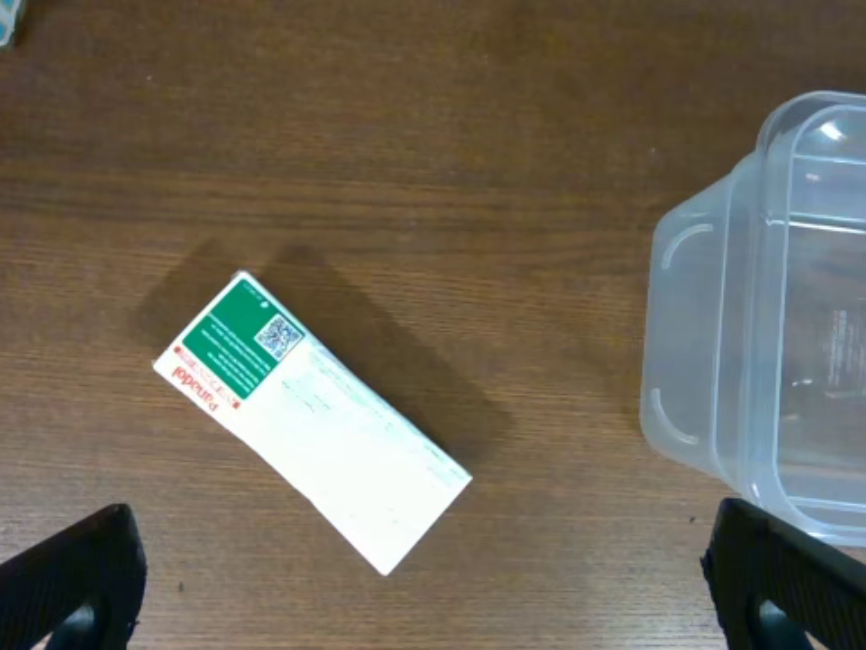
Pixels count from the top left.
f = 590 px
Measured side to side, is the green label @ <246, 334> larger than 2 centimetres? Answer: Yep
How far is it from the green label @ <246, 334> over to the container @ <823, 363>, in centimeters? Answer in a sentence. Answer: Measured in 3D, the distance from the green label @ <246, 334> to the container @ <823, 363> is 25.8 centimetres.
